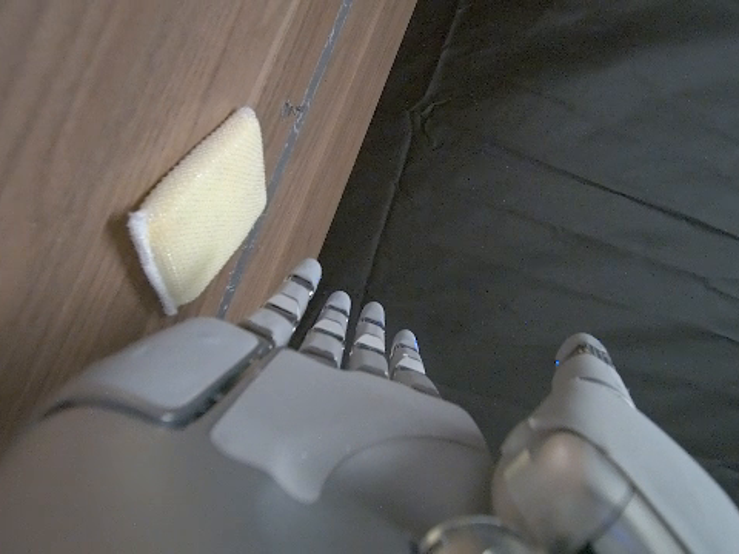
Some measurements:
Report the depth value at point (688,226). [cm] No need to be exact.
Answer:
around 55 centimetres
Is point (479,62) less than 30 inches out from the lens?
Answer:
yes
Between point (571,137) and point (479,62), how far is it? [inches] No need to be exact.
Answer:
around 8 inches
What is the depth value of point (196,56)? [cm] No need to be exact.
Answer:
around 18 centimetres
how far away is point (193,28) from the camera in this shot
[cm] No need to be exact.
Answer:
around 17 centimetres
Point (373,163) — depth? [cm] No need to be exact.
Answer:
around 58 centimetres
